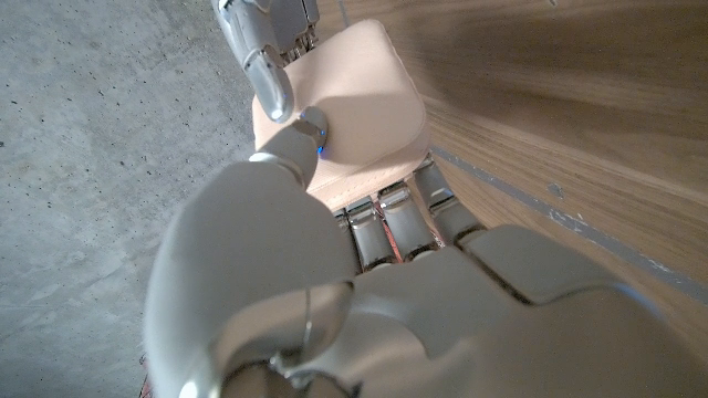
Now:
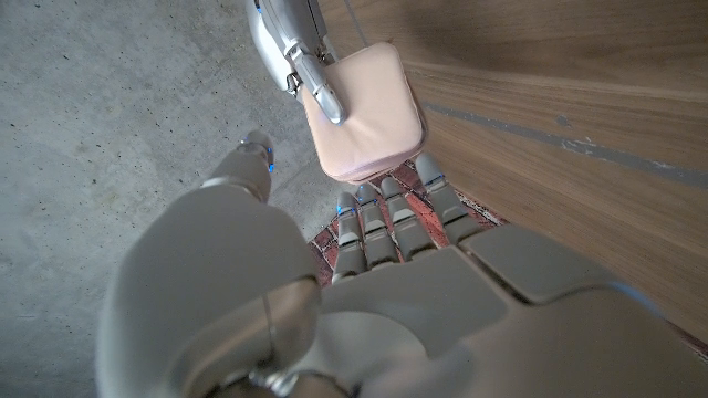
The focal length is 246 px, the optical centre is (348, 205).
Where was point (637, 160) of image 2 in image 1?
[631, 253]
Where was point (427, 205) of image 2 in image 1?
hidden
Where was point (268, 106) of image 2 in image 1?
[242, 100]
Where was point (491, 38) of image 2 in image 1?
[492, 82]
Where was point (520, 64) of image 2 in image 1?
[519, 119]
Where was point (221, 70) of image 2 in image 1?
[192, 48]
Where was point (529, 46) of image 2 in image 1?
[533, 102]
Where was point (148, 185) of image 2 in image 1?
[78, 161]
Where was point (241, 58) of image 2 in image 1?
[218, 40]
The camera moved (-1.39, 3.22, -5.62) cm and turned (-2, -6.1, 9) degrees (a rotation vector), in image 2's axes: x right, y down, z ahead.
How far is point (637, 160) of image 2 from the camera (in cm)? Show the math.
Same point in image 1: (631, 253)
Lens distortion: small
Without the rotation = (631, 253) rotated by (2, 6.1, -9) degrees = (704, 197)
Disparity in x = 704 - 637 = 67 px
Pixels from centre = 704 - 348 = 356 px
Depth = (focal length · move right - pixels from centre · move ahead) / disparity = (246 · (-1.39) - 356 · (-5.62)) / 67 = (-341.94 - (-2000.72)) / 67 = 1658.78 / 67 = 24.8 cm
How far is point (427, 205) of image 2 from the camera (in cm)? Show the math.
Same point in image 1: hidden, so can't triangulate
Depth ≈ 70.2 cm
